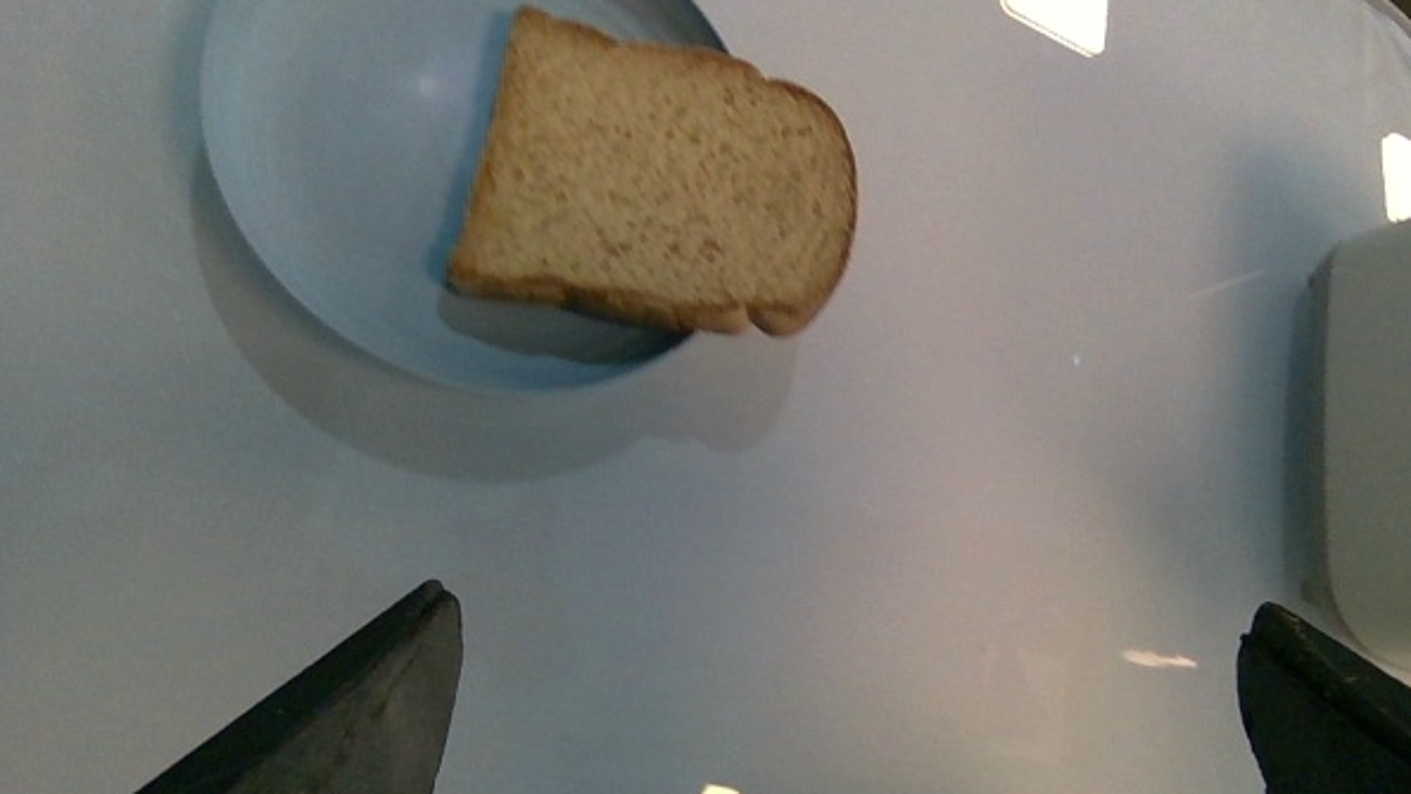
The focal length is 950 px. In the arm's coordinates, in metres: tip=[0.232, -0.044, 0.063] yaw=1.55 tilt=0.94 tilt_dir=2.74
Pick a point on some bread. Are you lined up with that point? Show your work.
Bread: at (659, 181)
Going straight down, the gripper lands at: (435, 694)
Offset right in the image ≈ 0.049 m
Offset up in the image ≈ 0.180 m
Image right, in the arm's axes = (cos(yaw), sin(yaw)) = (cos(1.55), sin(1.55)) = (0.021, 1.000)
Image up, in the arm's axes = (-sin(yaw), cos(yaw)) = (-1.000, 0.021)
Move = offset right × image right + offset up × image up = 0.049 × (0.021, 1.000) + 0.180 × (-1.000, 0.021) = (-0.179, 0.053) m
Target = tip + move = (0.232, -0.044) + (-0.179, 0.053) = (0.053, 0.009) m
Distance to move = √((-0.179)² + 0.053²) = 0.187 m
Lined up (within 0.02 m)? 0.187 ≥ 0.02, so no
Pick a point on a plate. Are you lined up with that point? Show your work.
Plate: at (336, 136)
Going straight down, the gripper lands at: (435, 694)
Offset right in the image ≈ -0.058 m
Offset up in the image ≈ 0.186 m
Image right, in the arm's axes = (cos(yaw), sin(yaw)) = (cos(1.55), sin(1.55)) = (0.021, 1.000)
Image up, in the arm's axes = (-sin(yaw), cos(yaw)) = (-1.000, 0.021)
Move = offset right × image right + offset up × image up = -0.058 × (0.021, 1.000) + 0.186 × (-1.000, 0.021) = (-0.187, -0.054) m
Target = tip + move = (0.232, -0.044) + (-0.187, -0.054) = (0.045, -0.098) m
Distance to move = √((-0.187)² + (-0.054)²) = 0.195 m
Lined up (within 0.02 m)? 0.195 ≥ 0.02, so no
